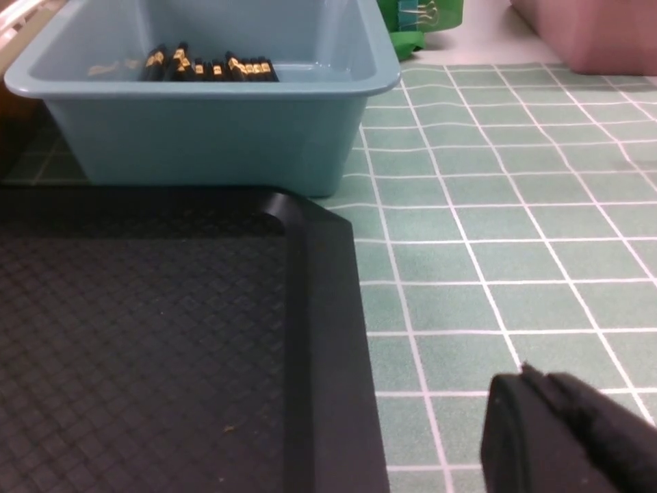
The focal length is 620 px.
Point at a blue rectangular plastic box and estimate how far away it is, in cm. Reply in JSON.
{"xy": [263, 134], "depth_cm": 37.5}
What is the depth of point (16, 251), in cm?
36.7
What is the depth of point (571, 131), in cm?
50.1
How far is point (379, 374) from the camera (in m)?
0.303
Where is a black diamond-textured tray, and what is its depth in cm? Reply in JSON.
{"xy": [111, 331], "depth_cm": 31.6}
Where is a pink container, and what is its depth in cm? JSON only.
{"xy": [613, 36], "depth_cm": 56.3}
